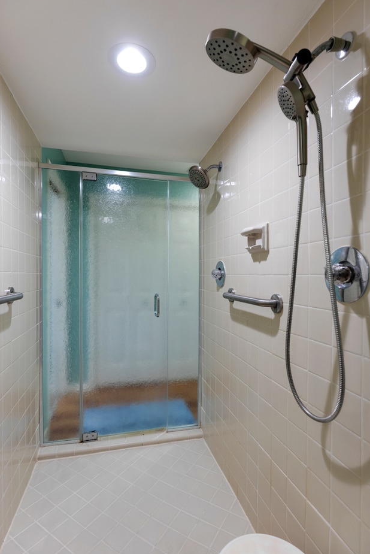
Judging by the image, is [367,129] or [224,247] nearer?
[367,129]

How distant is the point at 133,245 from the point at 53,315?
2.56ft

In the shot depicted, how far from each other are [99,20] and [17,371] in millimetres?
1596

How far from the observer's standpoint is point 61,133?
68.8 inches

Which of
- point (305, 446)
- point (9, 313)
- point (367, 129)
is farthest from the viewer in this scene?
point (9, 313)

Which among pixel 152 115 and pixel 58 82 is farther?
pixel 152 115

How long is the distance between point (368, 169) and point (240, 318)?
0.93 metres

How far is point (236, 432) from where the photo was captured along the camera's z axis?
1485 millimetres

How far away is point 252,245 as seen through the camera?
4.18 feet

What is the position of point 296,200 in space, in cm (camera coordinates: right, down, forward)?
(42, -29, 100)

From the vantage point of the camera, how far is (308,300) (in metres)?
0.93

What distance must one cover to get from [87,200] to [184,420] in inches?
74.1

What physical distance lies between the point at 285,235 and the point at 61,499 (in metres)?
1.82

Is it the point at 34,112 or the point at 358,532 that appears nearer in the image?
the point at 358,532

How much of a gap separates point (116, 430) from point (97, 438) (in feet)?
0.45

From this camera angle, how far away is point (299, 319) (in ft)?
3.20

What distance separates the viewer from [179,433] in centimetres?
208

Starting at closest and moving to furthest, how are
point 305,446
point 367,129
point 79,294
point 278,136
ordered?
point 367,129 < point 305,446 < point 278,136 < point 79,294

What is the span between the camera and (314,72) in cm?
89

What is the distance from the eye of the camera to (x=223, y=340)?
169 cm

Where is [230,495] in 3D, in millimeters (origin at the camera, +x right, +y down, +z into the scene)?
(254, 1225, 1492)

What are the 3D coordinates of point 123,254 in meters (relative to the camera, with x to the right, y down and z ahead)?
(-0.47, -0.18, 2.06)

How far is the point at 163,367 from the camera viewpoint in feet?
7.03
